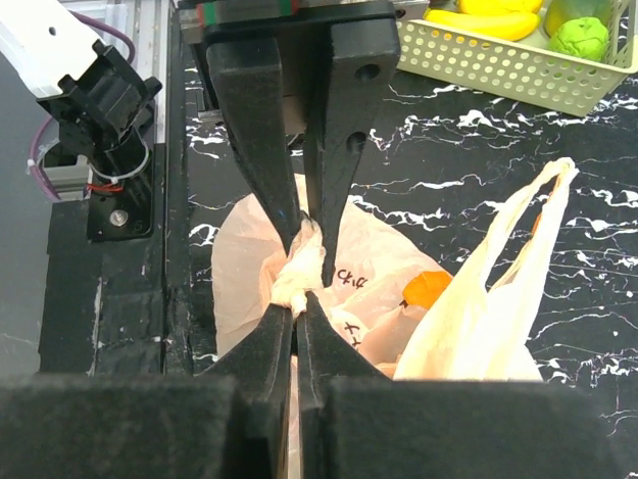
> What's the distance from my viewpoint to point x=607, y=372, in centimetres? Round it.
Maybe 43 centimetres.
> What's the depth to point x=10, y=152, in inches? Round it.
Around 20 inches.
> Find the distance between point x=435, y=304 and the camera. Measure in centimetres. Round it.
27 centimetres or so.
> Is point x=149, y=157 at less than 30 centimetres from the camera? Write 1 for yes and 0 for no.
0
